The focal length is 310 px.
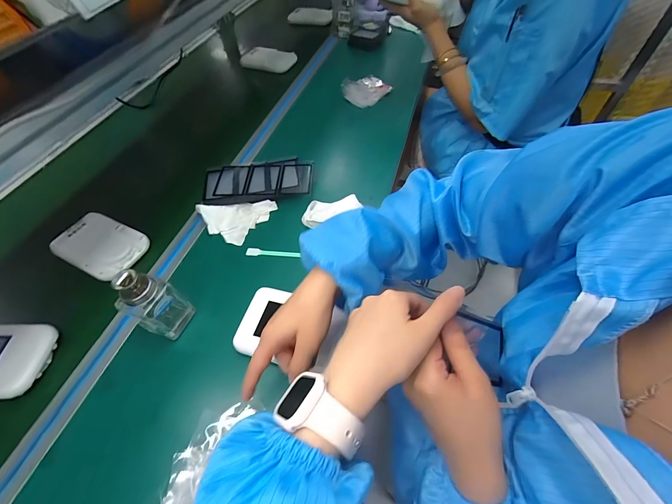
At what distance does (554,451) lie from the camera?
20.9 cm

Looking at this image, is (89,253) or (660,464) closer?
(660,464)

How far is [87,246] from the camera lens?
524 millimetres

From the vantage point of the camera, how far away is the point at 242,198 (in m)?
0.574

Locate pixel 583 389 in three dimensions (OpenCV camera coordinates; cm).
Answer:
(17.5, 9.7, 21.9)

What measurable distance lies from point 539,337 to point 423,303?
0.096m

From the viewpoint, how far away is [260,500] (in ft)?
0.497

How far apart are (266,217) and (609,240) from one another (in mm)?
481

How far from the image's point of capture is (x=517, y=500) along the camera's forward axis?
0.744 feet

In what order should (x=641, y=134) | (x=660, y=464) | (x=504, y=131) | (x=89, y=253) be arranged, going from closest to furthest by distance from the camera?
(x=660, y=464), (x=641, y=134), (x=89, y=253), (x=504, y=131)

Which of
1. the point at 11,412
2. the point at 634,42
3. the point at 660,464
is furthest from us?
the point at 634,42

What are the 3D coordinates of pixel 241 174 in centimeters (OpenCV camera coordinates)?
(-19.0, -15.6, 62.6)

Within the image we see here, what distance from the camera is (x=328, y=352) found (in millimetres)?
399

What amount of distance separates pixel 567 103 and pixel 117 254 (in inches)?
35.96

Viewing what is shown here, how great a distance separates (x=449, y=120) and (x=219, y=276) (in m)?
0.704

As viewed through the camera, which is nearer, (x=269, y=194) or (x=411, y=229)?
(x=411, y=229)

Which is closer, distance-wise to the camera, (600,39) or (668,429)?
(668,429)

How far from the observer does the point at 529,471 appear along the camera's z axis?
229mm

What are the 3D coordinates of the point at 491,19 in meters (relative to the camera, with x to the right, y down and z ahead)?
(0.287, -0.429, 0.574)

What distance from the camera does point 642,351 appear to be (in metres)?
0.197

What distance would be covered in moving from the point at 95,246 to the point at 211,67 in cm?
92.3

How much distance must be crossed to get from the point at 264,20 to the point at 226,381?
1244 mm

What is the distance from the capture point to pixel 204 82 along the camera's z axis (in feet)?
3.863
